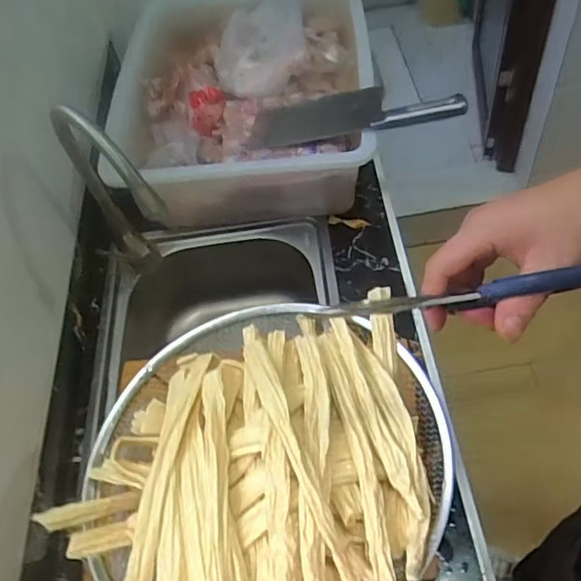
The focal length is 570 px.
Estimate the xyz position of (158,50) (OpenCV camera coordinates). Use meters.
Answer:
(-0.262, -0.482, 1.160)

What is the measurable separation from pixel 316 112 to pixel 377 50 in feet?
1.517

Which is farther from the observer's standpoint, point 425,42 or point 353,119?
point 425,42

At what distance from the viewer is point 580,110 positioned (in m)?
1.015

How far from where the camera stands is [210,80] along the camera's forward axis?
96.2cm

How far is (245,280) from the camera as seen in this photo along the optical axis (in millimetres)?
1081

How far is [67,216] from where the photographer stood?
2.648 feet

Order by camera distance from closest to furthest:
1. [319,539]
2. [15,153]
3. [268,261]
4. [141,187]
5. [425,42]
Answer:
[319,539], [141,187], [15,153], [268,261], [425,42]

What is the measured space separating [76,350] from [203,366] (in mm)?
354

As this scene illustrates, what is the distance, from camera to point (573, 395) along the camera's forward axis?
130.9 cm

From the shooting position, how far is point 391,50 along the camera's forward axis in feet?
3.997

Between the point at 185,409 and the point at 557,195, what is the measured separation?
33.7cm

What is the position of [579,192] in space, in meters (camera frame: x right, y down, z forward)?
(0.181, -0.061, 0.344)

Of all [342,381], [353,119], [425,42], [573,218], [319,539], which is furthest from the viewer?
[425,42]

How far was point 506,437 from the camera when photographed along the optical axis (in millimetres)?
1353

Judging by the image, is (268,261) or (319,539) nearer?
(319,539)

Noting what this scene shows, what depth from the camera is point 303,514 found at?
429 millimetres

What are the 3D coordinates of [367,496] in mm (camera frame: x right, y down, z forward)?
(59, 157, 439)

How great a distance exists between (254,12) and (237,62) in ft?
0.433

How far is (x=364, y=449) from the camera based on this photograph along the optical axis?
461mm

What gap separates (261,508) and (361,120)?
23.82 inches

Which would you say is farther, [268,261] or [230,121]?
[268,261]

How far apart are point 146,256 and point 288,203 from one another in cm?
22.1
